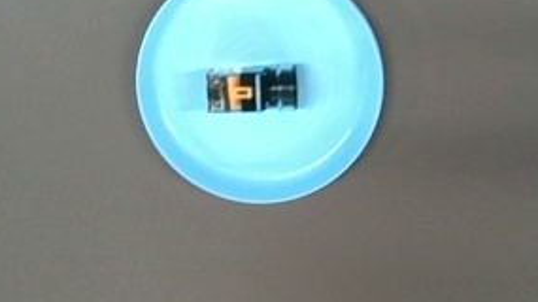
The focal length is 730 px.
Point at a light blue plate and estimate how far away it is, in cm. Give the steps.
Position in the image: (255, 10)
Edges: (136, 82), (382, 82)
Apparent size = 382 - 136 = 246 px
True size ≈ 18.6 cm
Depth = focal length * true size / apparent size = 730 * 18.6 / 246 = 55.2 cm
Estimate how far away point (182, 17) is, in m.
0.55
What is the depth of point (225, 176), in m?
0.58
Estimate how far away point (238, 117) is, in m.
0.57
